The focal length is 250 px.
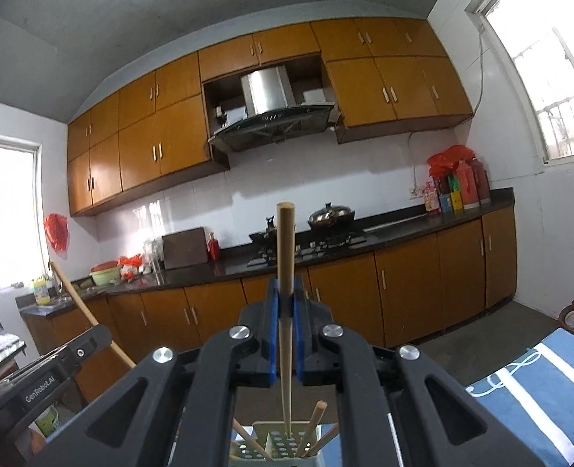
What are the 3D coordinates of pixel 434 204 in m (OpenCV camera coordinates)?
(1.158, -0.215, 1.691)

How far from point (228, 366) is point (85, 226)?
9.003 feet

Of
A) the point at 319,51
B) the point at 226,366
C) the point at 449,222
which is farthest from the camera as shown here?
the point at 319,51

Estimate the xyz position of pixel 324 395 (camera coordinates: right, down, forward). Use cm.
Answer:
(21.2, 91.0, 116.2)

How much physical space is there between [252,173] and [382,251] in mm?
1149

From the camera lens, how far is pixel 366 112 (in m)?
1.442

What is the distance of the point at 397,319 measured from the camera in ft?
4.382

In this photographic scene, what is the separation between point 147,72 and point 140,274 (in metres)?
1.763

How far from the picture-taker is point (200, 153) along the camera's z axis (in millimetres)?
1538

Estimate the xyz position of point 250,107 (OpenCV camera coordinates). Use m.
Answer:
(-0.257, -0.880, 1.566)

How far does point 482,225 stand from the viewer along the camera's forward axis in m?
1.233

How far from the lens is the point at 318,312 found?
95mm

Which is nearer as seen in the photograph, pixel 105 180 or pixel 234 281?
pixel 234 281

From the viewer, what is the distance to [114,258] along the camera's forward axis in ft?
6.805

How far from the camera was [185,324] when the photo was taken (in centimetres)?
142.6

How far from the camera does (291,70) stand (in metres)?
1.612

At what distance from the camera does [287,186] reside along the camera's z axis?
1.887 metres

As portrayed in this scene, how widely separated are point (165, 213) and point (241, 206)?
0.710 metres

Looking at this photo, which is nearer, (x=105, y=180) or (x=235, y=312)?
(x=235, y=312)

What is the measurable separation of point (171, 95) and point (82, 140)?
1.077 metres

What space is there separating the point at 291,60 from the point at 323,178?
941mm

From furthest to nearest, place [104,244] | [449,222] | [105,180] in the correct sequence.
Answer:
[104,244], [105,180], [449,222]

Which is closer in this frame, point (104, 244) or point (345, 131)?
point (345, 131)
